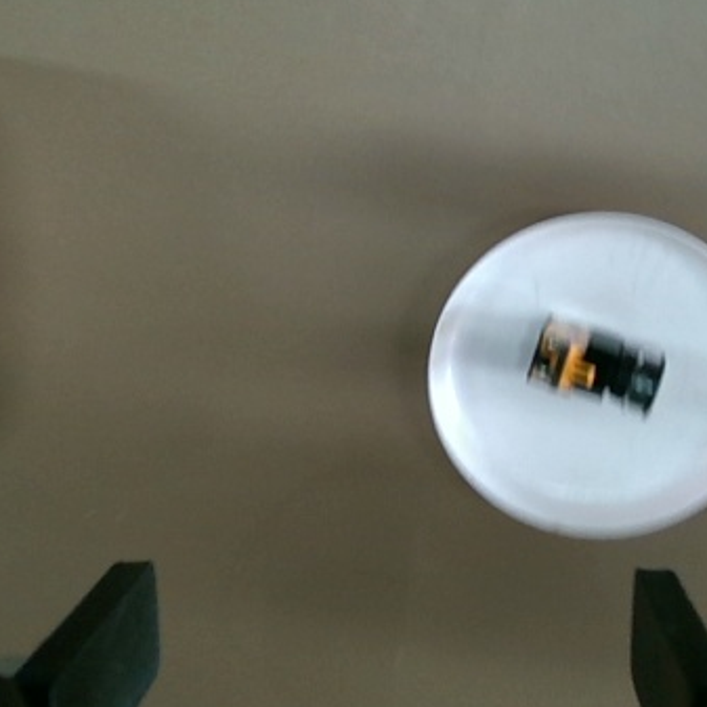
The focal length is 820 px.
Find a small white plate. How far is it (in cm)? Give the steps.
Position in the image: (580, 466)
Edge pixels: (601, 215), (601, 536)
Size in pixels = 536 - 215 = 321 px
Actual size: about 18.7 cm
Depth = focal length * actual size / size in pixels = 820 * 18.7 / 321 = 47.8 cm
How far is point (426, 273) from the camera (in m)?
0.457
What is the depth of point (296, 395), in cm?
48.8
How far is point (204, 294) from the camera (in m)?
0.477
